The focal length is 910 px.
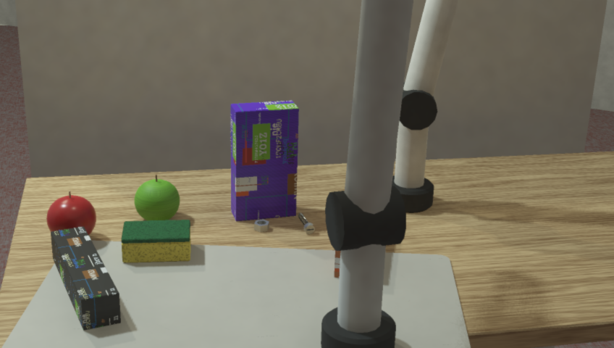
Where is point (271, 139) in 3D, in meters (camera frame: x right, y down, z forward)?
(-0.049, -0.048, 1.281)

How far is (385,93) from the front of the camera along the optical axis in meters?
0.860

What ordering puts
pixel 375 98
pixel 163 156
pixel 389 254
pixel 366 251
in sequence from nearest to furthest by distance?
1. pixel 375 98
2. pixel 366 251
3. pixel 389 254
4. pixel 163 156

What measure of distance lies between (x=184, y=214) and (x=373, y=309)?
1.463ft

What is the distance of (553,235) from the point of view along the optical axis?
1300mm

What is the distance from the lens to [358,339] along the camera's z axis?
96.4cm

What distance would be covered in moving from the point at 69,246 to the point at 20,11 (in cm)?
54.1

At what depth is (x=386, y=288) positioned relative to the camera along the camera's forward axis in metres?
1.138

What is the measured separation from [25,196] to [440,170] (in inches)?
26.25

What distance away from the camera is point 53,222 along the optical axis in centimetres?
120.5

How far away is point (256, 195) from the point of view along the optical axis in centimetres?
130.7

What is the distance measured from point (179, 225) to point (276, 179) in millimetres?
171

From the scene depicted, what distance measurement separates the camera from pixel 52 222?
120.6cm

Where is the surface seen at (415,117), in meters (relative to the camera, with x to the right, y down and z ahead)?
(0.155, -0.082, 1.305)

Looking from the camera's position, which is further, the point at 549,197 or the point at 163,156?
the point at 163,156

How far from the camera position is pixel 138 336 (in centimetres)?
102.2

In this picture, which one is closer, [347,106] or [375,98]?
[375,98]
